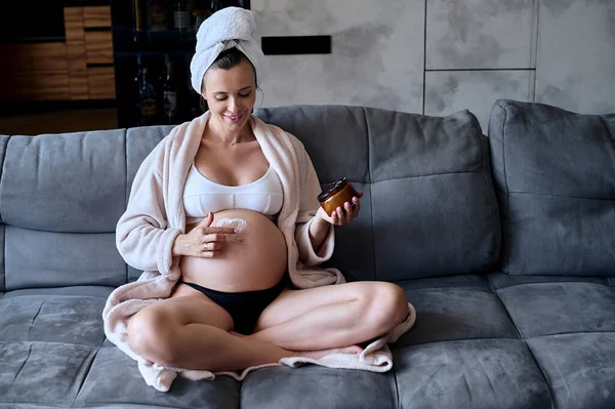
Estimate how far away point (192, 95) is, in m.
3.746
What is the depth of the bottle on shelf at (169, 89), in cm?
368.6
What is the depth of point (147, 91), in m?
3.639
